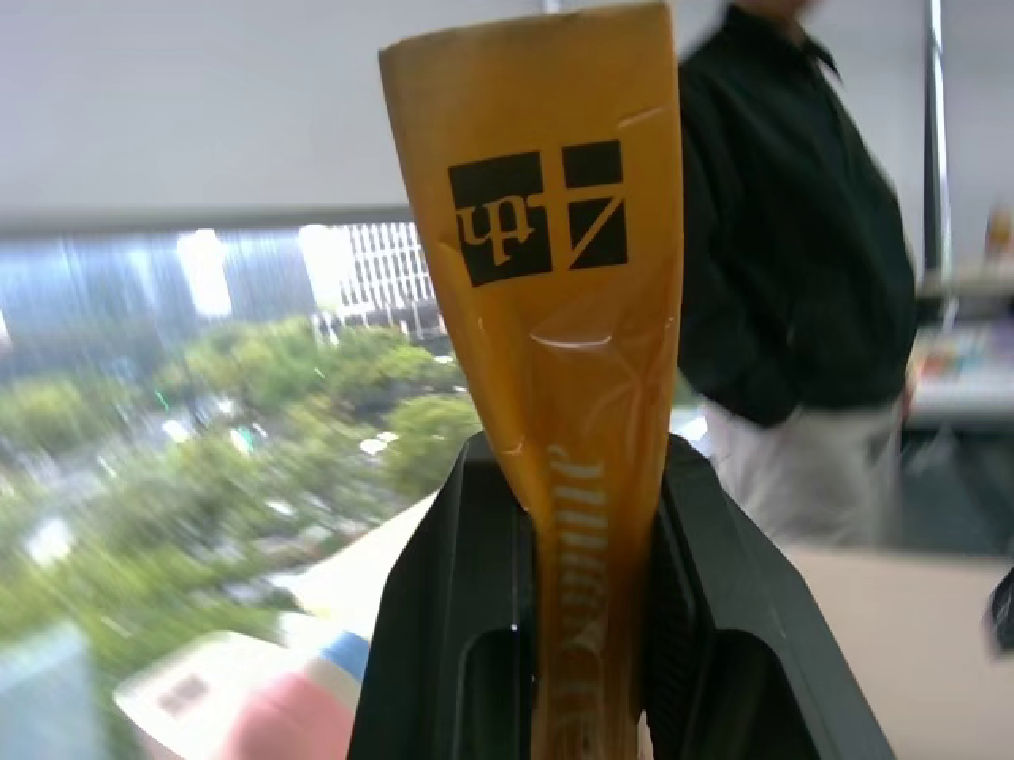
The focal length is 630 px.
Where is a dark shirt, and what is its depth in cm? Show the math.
Pixel: (797, 277)
Edges: (797, 45), (797, 404)
Span in the image = 404 - 45 = 359 px
Physical span ~ 54.5 cm
Depth = focal length * physical span / span in the image = 630 * 54.5 / 359 = 95.6 cm
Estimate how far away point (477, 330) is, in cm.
6.5
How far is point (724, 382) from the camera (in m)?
0.93
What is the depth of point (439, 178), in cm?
6.2
